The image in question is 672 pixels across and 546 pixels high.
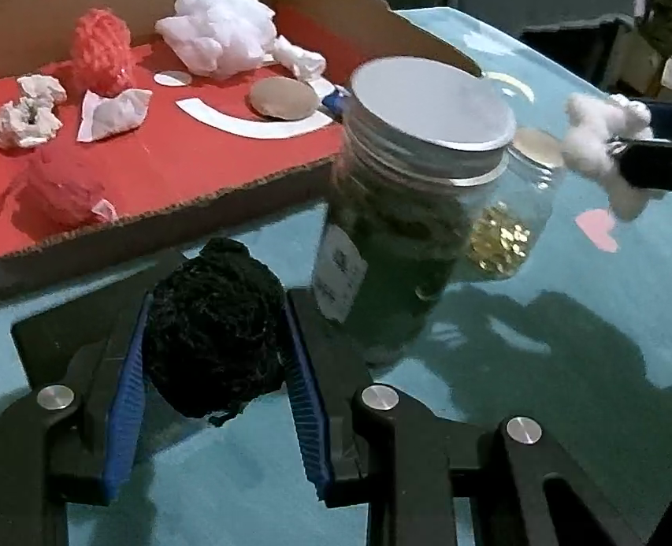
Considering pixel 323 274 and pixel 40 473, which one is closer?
pixel 40 473

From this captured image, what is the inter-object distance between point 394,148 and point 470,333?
0.143 m

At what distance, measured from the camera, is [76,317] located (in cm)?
13.8

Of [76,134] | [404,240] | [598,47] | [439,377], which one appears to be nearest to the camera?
[404,240]

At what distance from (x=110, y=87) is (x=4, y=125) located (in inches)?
3.48

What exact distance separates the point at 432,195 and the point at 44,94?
0.283m

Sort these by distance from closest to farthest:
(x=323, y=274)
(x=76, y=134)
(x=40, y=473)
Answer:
1. (x=40, y=473)
2. (x=323, y=274)
3. (x=76, y=134)

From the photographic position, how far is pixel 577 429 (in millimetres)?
220

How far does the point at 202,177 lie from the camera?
28.3cm

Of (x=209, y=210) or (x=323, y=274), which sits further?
(x=209, y=210)

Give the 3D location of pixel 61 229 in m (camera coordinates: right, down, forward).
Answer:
(-0.148, -0.020, 0.233)

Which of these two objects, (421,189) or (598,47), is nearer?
(421,189)

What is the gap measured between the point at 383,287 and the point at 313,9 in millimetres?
351

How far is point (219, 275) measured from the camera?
0.359 ft

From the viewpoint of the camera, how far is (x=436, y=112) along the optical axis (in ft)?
0.462

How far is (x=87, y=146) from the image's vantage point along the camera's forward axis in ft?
0.926

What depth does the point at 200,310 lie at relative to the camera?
0.325 feet

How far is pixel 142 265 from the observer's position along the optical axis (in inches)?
9.27

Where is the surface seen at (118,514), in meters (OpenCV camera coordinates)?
(-0.075, 0.097, 0.158)

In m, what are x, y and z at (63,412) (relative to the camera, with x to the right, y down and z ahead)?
(-0.044, 0.026, 0.071)

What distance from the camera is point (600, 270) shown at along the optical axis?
0.299 m

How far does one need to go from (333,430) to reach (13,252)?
0.170m

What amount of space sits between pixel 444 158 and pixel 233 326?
7.5 centimetres
